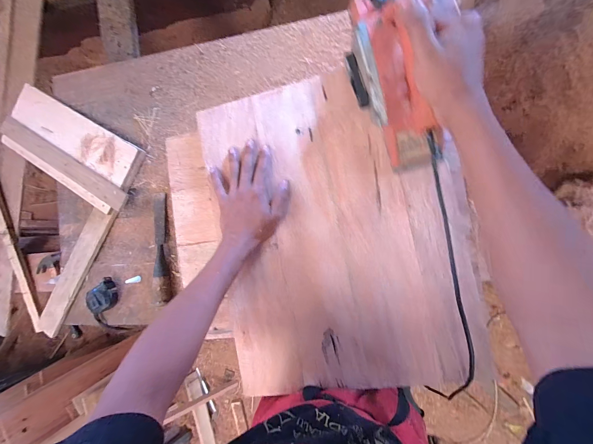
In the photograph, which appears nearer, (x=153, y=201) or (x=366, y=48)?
(x=366, y=48)

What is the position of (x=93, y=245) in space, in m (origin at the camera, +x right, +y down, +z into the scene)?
(-0.487, 0.057, 0.650)

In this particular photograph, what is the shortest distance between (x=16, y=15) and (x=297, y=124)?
1.169m

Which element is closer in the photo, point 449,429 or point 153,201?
point 153,201

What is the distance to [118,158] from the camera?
62.5 cm

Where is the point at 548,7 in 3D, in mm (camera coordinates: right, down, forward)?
(925, -788, 995)

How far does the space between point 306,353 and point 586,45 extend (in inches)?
43.53

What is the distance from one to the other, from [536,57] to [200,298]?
48.59 inches

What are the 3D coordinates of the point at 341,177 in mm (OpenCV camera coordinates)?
(74, -73, 446)

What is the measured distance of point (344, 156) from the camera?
0.445 meters

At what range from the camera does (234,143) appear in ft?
1.583

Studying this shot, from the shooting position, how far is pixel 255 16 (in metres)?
1.304

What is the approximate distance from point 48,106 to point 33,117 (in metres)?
0.058

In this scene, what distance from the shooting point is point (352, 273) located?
43.7 cm

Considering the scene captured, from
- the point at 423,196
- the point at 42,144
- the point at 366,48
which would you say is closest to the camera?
the point at 366,48

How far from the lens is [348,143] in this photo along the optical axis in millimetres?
444

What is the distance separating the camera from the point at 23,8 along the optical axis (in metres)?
0.918

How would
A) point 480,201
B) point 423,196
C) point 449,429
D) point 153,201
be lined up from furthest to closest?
1. point 449,429
2. point 153,201
3. point 423,196
4. point 480,201

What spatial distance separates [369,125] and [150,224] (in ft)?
1.695

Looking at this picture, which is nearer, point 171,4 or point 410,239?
point 410,239

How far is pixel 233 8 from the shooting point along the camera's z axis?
128.8 cm

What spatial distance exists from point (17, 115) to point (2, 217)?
0.464 metres

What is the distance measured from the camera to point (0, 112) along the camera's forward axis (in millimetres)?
977
